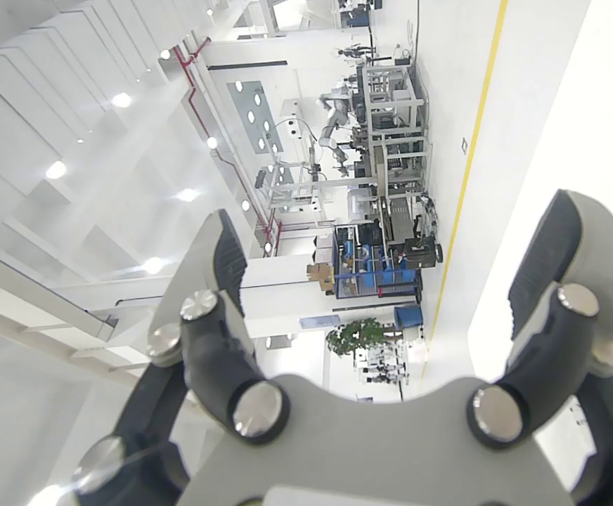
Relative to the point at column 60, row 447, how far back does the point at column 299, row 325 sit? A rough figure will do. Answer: 1.3 metres
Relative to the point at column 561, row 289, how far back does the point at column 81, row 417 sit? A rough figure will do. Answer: 5.4 metres
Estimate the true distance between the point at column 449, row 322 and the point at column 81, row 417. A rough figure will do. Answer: 5.0 metres
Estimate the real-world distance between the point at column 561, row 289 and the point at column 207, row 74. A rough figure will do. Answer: 7.0 metres
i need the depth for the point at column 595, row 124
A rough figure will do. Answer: 0.2 metres
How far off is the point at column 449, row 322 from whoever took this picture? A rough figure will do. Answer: 3.9 metres
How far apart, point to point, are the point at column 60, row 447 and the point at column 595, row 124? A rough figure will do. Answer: 6.4 metres
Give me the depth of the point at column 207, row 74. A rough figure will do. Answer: 5.9 metres
